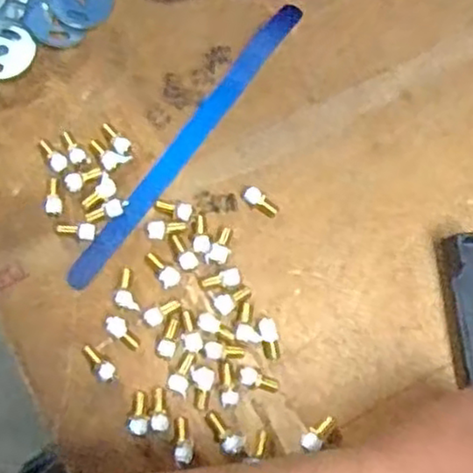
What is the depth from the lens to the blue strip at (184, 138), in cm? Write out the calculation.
Edges: (294, 5), (72, 287)
Real size parallel to the image plane ≈ 27.4 cm
Apparent size = sqrt((294 - 72)^2 + (287 - 5)^2) = 359 px
Focal length ≈ 690 px
Distance from the camera = focal length * real size / apparent size = 690 * 27.4 / 359 = 52.7 cm
